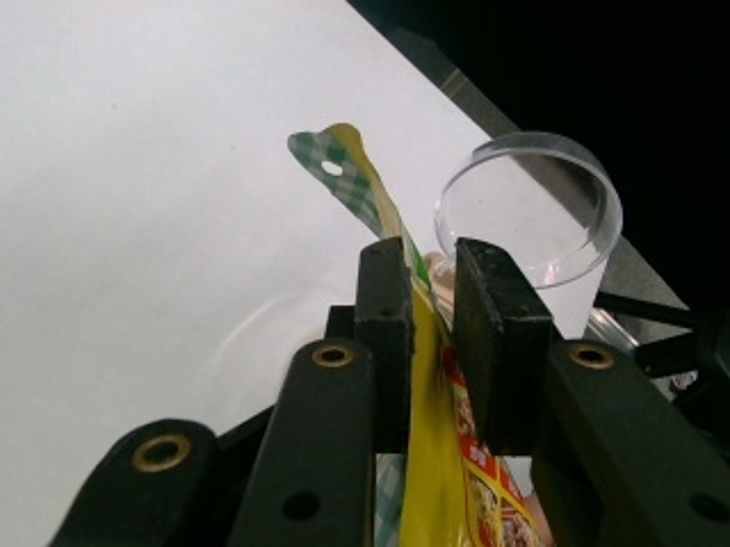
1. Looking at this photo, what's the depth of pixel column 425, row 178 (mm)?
Pixel column 425, row 178 sits about 405mm away.
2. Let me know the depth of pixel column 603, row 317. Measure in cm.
Roughly 146.6cm from the viewpoint.
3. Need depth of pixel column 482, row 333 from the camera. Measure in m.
Somewhere near 0.087m.
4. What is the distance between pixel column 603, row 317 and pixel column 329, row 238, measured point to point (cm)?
Around 135.7cm.
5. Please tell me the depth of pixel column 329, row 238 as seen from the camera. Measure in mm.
Roughly 343mm from the viewpoint.
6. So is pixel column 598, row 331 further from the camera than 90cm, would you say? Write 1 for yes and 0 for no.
1
